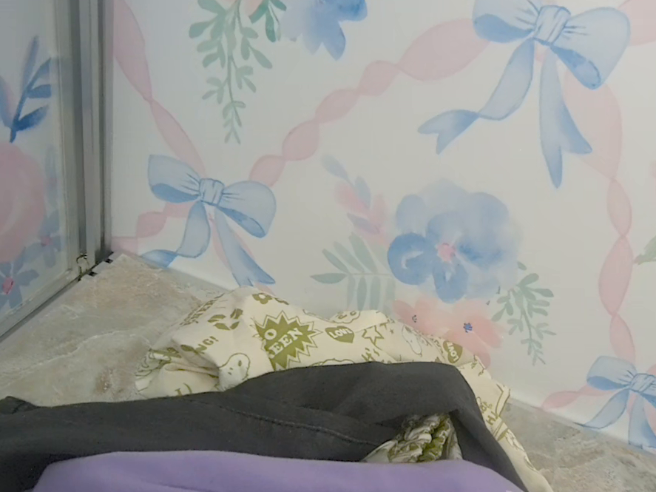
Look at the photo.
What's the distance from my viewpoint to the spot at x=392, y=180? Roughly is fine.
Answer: 55 centimeters
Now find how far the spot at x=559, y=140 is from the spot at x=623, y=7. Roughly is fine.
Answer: 12 centimeters
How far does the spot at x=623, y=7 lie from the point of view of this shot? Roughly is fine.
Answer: 43 centimeters
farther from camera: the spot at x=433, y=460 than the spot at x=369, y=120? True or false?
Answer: False
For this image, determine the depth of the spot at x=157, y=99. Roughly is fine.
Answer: 59 centimeters
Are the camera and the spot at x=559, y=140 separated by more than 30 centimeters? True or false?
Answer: True
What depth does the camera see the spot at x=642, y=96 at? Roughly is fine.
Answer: 45 centimeters
